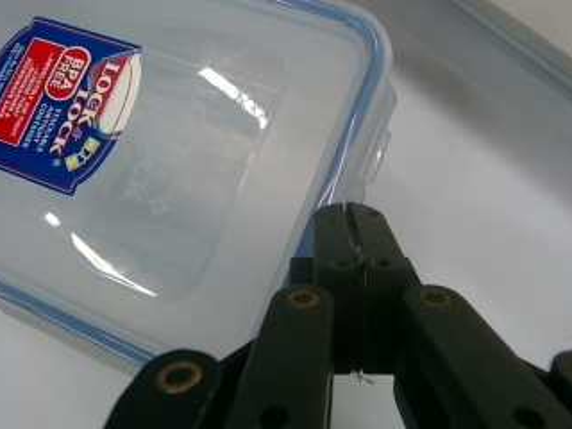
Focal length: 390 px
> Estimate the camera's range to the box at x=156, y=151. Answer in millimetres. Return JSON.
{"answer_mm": 118}
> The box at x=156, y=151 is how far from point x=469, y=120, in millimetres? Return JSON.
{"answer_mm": 136}
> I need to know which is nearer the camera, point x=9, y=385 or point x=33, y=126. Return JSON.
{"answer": "point x=33, y=126"}
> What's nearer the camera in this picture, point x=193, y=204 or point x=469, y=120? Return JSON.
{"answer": "point x=193, y=204"}
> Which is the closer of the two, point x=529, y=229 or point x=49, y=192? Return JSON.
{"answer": "point x=49, y=192"}
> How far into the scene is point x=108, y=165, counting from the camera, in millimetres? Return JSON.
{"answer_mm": 120}
